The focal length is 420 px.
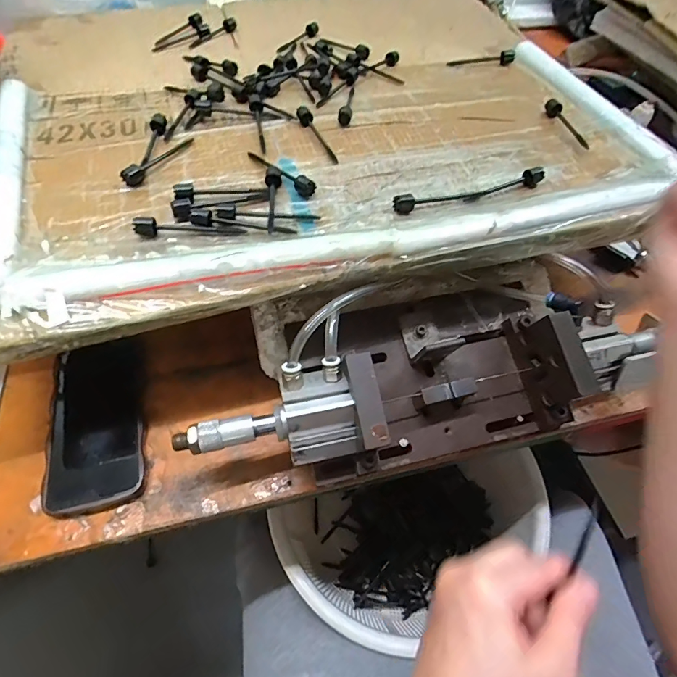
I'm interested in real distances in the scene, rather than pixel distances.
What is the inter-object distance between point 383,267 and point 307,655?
412mm

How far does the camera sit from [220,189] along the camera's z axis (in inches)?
15.08

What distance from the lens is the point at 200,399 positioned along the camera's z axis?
407 millimetres

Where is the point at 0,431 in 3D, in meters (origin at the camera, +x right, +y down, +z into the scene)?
(-0.309, 0.085, 0.384)

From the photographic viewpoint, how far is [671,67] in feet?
2.267

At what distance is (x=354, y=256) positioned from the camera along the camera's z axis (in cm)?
33.0

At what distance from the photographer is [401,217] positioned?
1.208 feet

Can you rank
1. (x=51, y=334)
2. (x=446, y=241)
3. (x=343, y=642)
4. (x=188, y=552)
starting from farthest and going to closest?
(x=188, y=552)
(x=343, y=642)
(x=446, y=241)
(x=51, y=334)

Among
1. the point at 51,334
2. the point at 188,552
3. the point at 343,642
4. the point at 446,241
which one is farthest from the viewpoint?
the point at 188,552

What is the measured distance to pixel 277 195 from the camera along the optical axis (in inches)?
14.92

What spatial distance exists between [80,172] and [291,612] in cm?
51.9

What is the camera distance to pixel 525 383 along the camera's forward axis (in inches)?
15.42

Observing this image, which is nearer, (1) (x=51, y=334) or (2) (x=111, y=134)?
(1) (x=51, y=334)

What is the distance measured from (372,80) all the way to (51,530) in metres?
0.577

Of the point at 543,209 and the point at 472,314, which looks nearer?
the point at 543,209

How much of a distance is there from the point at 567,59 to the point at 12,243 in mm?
988

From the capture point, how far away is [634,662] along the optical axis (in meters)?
0.414

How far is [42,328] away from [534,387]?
398mm

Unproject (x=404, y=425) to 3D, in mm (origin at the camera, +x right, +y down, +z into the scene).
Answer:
(59, 78, 376)

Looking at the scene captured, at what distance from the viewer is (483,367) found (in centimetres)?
40.4

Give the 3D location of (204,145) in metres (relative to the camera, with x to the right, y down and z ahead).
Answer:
(-0.135, -0.193, 0.421)

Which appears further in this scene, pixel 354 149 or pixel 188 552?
pixel 188 552

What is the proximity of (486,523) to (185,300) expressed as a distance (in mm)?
547
